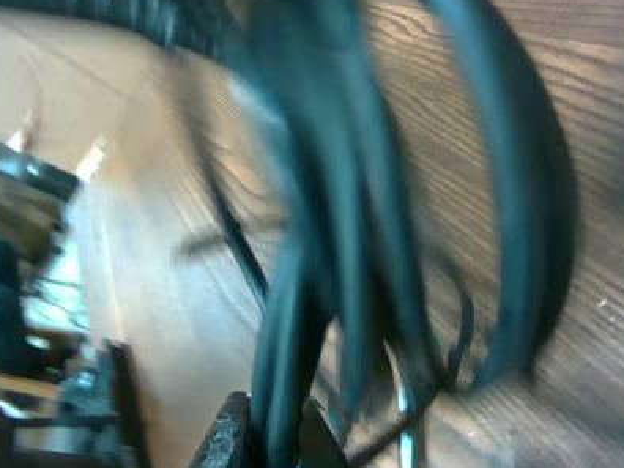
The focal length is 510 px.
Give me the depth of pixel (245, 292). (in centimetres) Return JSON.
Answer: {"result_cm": 36.7}
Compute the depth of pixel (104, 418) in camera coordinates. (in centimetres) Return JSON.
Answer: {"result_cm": 38.5}
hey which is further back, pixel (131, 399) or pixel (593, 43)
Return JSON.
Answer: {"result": "pixel (131, 399)"}
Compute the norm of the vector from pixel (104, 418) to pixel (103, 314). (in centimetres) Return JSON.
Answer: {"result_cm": 18.0}
